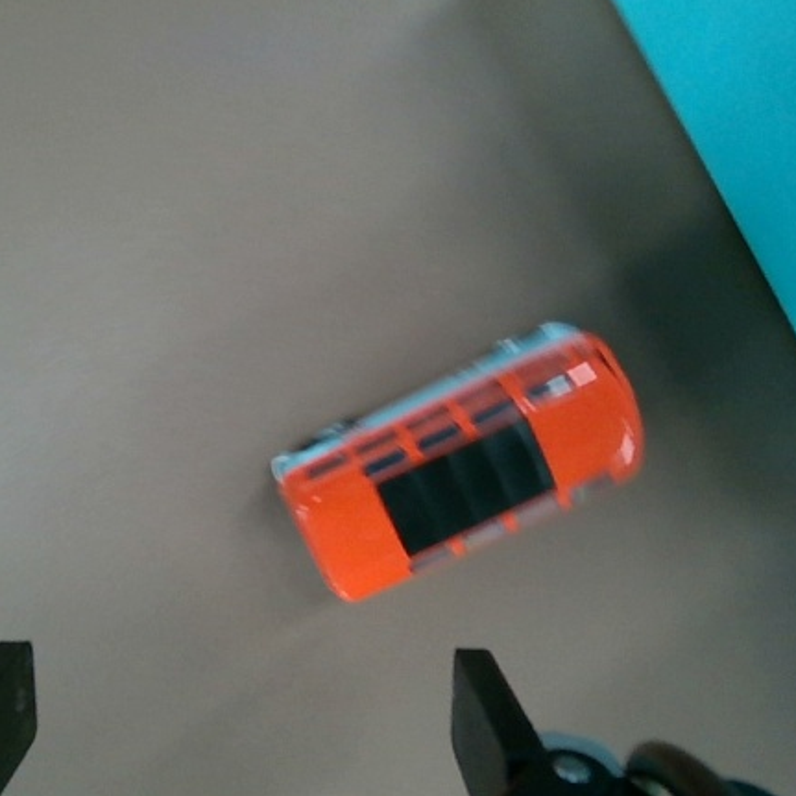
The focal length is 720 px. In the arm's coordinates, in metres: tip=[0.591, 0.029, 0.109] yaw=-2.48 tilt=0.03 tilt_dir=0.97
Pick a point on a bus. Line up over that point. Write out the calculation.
Bus: at (462, 464)
Where the gripper would land: (274, 519)
Offset right in the picture ≈ 0.060 m
Offset up in the picture ≈ 0.033 m
Picture right, in the arm's axes = (cos(yaw), sin(yaw)) = (cos(-2.48), sin(-2.48)) = (-0.789, -0.614)
Picture up, in the arm's axes = (-sin(yaw), cos(yaw)) = (0.614, -0.789)
Move = offset right * picture right + offset up * picture up = 0.060 * (-0.789, -0.614) + 0.033 * (0.614, -0.789) = (-0.027, -0.063) m
Target = tip + move = (0.591, 0.029) + (-0.027, -0.063) = (0.564, -0.034) m
Distance to move = sqrt((-0.027)^2 + (-0.063)^2) = 0.069 m
Lined up to begin with (within 0.02 m)? 0.069 >= 0.02, so no
